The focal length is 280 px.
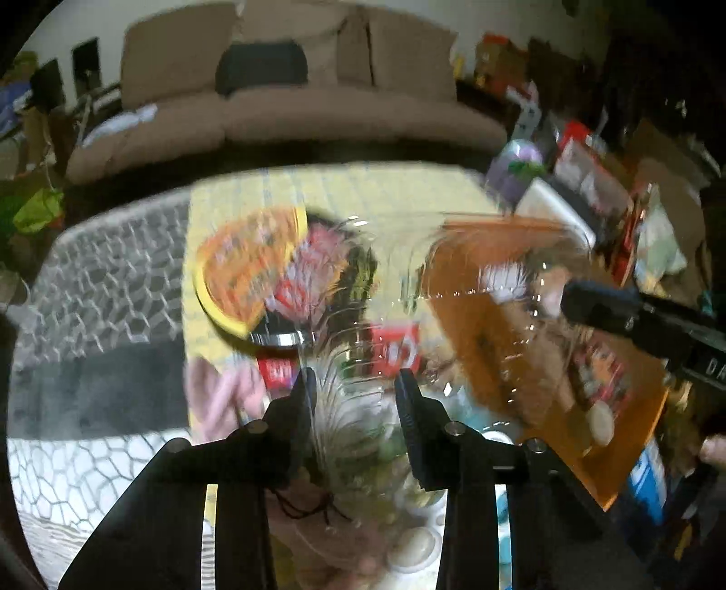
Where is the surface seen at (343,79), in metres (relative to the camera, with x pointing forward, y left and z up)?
(1.054, 0.064, 1.091)

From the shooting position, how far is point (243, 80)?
79.3 centimetres

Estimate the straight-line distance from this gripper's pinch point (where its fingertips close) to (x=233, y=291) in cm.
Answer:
14.0

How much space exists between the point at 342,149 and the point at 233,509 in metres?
1.000

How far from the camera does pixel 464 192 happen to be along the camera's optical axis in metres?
0.486

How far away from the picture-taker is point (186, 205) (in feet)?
1.146

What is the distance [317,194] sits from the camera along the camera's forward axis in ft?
1.296

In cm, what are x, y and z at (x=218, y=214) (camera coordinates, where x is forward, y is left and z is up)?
(34.2, 19.2, 12.1)

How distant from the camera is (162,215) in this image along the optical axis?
0.331 m

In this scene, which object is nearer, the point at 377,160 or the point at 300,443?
the point at 300,443

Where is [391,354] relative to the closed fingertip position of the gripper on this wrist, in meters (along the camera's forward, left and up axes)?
(0.081, -0.027, -0.006)

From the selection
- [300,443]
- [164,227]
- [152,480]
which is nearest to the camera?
[152,480]

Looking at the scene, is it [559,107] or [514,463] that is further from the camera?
[559,107]

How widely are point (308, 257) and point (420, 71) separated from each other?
4.860 feet

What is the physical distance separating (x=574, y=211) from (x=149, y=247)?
665mm

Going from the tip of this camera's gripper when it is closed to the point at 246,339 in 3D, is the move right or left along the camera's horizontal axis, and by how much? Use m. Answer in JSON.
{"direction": "left", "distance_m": 0.082}

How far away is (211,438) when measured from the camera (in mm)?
143

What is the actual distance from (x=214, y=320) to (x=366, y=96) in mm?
1116

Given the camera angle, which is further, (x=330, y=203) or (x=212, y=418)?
(x=330, y=203)

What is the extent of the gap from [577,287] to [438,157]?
3.682 ft

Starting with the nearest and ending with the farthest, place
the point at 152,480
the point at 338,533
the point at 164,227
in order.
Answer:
the point at 152,480
the point at 338,533
the point at 164,227

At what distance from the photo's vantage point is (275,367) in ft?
0.751

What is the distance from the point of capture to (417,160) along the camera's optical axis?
1017 millimetres

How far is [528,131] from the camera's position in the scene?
1402 mm

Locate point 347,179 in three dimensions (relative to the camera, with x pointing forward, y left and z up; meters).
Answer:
(0.433, 0.016, 0.202)

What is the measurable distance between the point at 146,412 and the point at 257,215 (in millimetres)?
228

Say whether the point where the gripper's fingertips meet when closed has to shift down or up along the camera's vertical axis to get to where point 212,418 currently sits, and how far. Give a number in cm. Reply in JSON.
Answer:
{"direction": "down", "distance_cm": 4.0}
